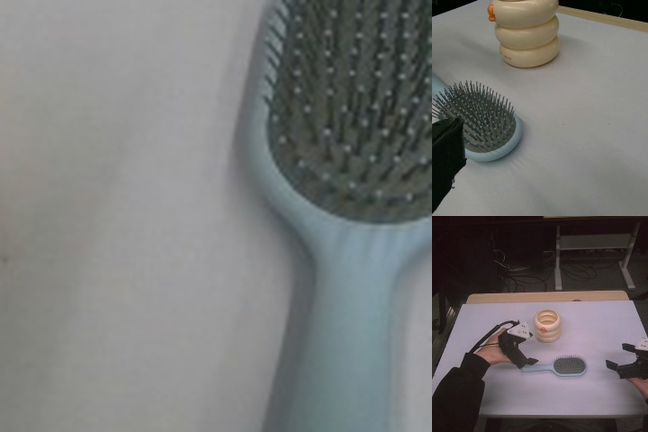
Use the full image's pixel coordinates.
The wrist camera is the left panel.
Query: Measure the straight-line distance from the point at 147,202 to the brush @ 389,130.
Result: About 7.5 centimeters.
Query: Guess how far the point at 355,32 is from the lens.
Result: That's 21.1 centimeters.
Query: Camera-to-brush @ 389,130 range?
Result: 19.8 centimeters, roughly.
Query: For this image, determine the depth of the point at 202,355.
Result: Depth: 20.3 centimeters.
Query: What is the distance between the point at 202,355 and the point at 12,430, measured point to point?
Result: Around 5.5 centimeters, point to point.
Query: Depth of the point at 134,420 from the viewer?
Result: About 19.6 centimeters from the camera.
Query: need distance the point at 311,301 to the point at 355,32
Result: ~7.7 centimeters
